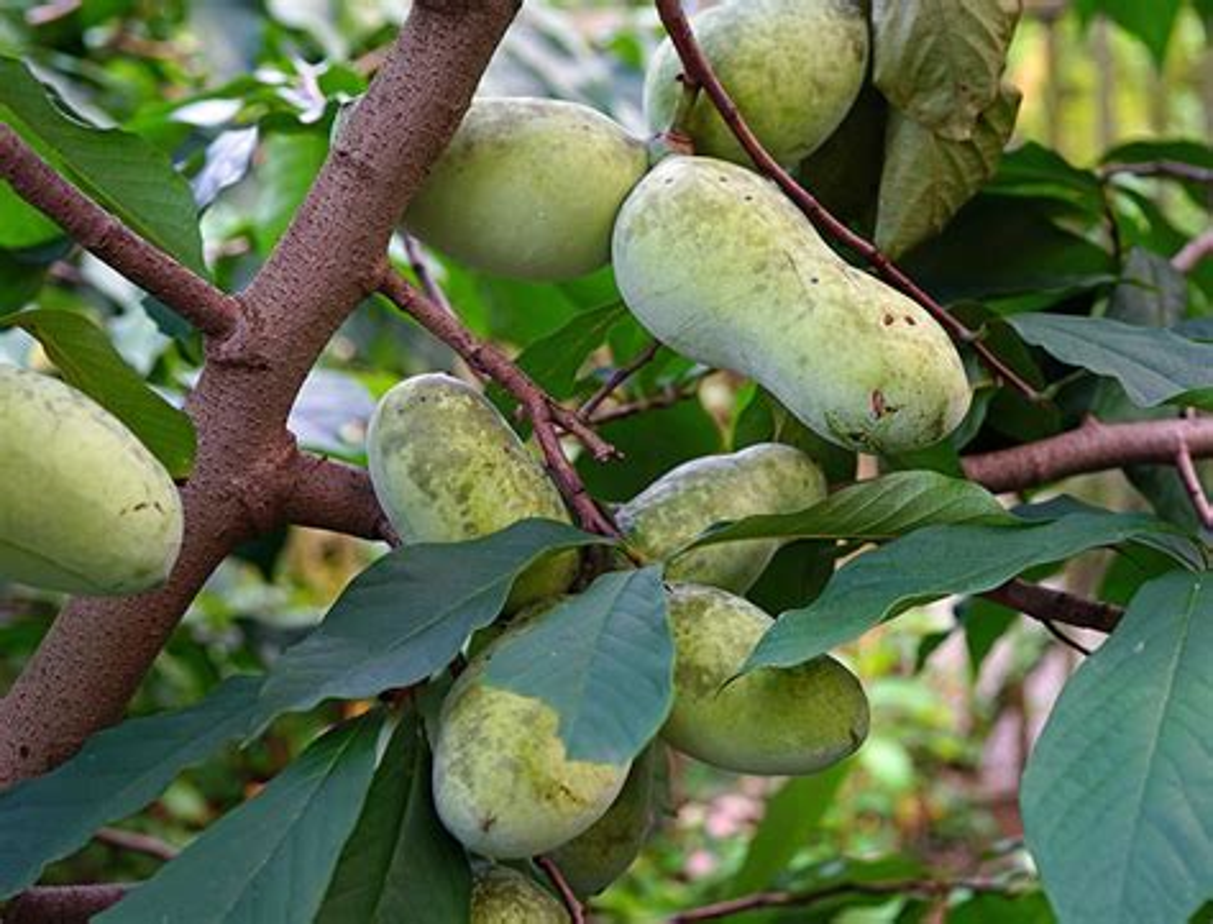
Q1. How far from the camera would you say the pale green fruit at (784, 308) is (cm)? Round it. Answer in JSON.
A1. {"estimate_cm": 81}

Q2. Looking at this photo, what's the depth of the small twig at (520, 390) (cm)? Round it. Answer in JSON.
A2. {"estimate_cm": 82}

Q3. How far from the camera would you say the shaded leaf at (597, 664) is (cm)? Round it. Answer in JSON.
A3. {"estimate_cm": 72}

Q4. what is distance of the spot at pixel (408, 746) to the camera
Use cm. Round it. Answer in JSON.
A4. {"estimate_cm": 79}

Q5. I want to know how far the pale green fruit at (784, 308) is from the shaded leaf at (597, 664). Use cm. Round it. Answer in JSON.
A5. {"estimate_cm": 15}

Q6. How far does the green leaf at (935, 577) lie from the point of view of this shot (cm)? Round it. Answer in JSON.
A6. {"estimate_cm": 76}

